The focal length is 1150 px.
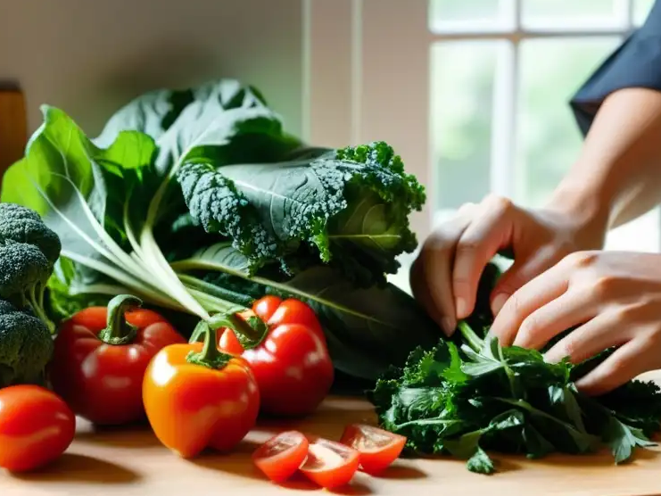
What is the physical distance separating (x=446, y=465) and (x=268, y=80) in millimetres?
810

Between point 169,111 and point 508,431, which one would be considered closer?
point 508,431

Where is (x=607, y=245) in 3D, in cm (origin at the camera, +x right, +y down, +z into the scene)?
(47, 0, 195)

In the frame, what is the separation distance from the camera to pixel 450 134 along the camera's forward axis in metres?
5.82

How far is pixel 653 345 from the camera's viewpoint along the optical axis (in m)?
1.09

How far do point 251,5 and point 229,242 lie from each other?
49 centimetres

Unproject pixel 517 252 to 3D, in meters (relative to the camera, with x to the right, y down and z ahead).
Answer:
(0.22, 0.01, 1.32)

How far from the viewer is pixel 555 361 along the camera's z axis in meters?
1.10

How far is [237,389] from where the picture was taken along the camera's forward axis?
109 cm

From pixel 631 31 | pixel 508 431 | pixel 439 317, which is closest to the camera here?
pixel 508 431

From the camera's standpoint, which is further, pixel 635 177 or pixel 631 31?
pixel 631 31

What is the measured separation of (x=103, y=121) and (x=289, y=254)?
0.54 m

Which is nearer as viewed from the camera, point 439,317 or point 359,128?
point 439,317

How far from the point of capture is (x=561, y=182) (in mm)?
1446

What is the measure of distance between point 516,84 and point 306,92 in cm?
34

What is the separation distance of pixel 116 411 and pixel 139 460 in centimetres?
9

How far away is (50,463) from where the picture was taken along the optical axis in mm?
1077

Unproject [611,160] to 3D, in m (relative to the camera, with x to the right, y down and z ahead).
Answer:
(0.34, -0.11, 1.39)

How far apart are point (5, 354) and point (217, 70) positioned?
2.34ft

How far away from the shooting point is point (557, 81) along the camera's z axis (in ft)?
21.0

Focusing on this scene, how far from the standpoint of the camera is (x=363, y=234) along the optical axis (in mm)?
1218

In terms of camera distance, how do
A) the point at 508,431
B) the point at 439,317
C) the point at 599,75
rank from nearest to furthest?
the point at 508,431
the point at 439,317
the point at 599,75

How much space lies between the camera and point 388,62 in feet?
5.65
